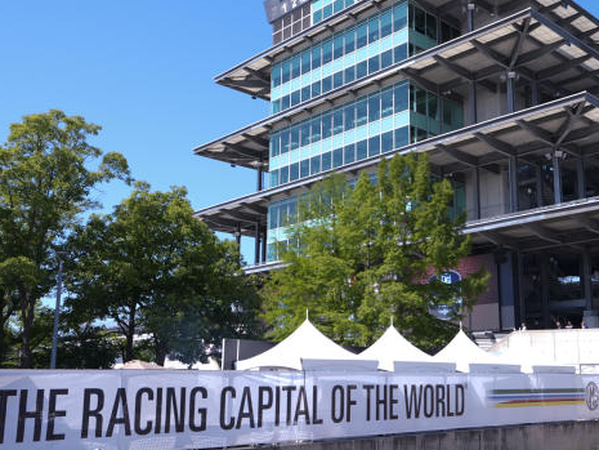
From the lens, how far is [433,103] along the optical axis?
5103cm

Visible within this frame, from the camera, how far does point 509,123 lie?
43.5m

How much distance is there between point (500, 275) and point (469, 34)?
16.5 meters

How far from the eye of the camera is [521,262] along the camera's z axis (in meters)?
48.2

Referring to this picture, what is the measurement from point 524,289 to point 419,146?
1372cm

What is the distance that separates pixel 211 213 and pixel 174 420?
48.3 m

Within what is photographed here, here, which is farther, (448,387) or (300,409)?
(448,387)

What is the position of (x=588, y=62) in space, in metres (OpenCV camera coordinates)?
(20.73, -11.67, 49.39)

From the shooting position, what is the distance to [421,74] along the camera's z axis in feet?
164

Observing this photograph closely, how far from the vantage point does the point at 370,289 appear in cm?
3233

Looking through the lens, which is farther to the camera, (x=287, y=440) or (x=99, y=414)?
(x=287, y=440)

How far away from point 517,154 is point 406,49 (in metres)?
10.9

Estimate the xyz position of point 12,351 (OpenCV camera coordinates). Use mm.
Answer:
(-14847, 6598, 38199)

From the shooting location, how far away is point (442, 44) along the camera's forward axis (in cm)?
4857

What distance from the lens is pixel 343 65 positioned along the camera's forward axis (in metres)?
55.3

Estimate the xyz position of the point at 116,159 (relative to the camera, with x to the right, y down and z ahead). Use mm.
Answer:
(-8984, -3242, 36186)

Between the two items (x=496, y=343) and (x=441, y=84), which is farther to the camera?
(x=441, y=84)

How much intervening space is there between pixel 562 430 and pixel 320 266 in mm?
12799

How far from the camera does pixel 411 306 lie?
105ft

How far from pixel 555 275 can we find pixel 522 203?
341 inches

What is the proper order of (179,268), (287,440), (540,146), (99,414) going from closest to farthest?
1. (99,414)
2. (287,440)
3. (179,268)
4. (540,146)

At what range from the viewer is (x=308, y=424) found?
60.6 feet

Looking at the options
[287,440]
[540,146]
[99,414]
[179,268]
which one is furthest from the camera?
[540,146]
